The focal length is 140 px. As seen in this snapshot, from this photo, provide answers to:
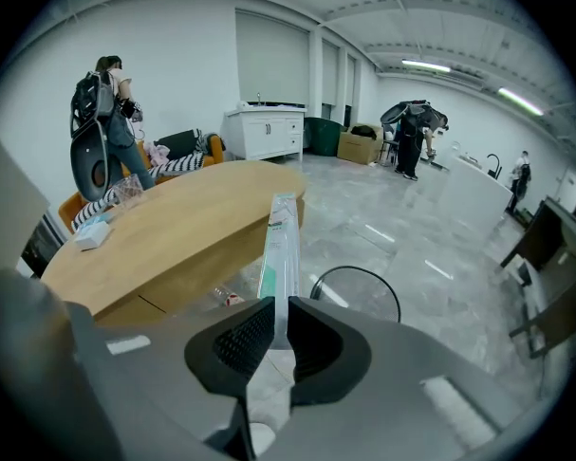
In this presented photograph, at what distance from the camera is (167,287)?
7.07 inches

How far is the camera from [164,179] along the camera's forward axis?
96.0cm

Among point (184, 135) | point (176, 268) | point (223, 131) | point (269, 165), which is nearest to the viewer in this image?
point (176, 268)

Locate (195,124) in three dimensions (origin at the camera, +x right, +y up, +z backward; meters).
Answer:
(-1.125, 1.290, -1.317)

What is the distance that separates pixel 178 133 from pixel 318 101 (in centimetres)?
256.6

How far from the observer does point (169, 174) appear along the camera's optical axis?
3.158 feet

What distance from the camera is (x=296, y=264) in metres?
0.14

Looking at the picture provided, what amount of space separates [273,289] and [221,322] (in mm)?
59

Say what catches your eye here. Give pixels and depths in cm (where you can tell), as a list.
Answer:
- package (280, 241): 14.9 cm
- bin (358, 289)

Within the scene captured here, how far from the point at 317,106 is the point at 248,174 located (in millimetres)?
3022

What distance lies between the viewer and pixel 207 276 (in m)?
0.24

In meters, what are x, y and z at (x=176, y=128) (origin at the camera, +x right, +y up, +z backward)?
(-1.297, 1.200, -1.206)

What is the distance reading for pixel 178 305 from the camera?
0.22 meters

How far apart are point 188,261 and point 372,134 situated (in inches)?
106.64

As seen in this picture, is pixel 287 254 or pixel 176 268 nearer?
pixel 287 254

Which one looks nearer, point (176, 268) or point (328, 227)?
point (176, 268)

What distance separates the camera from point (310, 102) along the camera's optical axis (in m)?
2.28

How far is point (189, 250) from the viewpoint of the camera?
7.63 inches
